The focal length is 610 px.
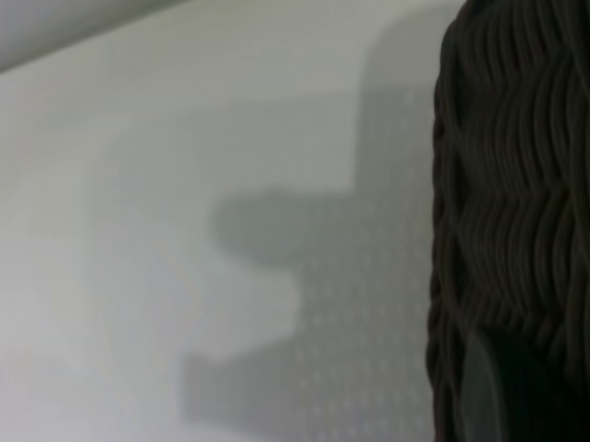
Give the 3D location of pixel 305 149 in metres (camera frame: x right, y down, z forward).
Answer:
(0.004, -0.031, 0.268)

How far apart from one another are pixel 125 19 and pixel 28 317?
13.9 cm

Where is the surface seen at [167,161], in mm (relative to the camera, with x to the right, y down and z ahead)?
(-56, -26, 271)

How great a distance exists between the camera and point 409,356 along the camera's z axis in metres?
0.26

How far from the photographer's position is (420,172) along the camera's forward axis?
0.866 feet

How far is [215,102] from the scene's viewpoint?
273mm

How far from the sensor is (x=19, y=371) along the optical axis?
264mm

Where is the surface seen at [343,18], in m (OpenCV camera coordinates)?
(0.021, -0.090, 0.275)

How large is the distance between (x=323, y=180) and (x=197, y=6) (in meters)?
0.10

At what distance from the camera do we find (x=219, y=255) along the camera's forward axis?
26.4 cm

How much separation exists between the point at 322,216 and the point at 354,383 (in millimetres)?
72

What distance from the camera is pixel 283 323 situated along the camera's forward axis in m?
0.26

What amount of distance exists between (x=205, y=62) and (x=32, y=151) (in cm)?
8.6

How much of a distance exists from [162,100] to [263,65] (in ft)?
0.16

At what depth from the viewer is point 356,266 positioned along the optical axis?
0.26 metres

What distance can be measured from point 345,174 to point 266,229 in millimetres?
41

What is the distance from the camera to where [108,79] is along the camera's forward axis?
0.28 meters

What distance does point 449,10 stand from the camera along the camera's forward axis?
272 mm
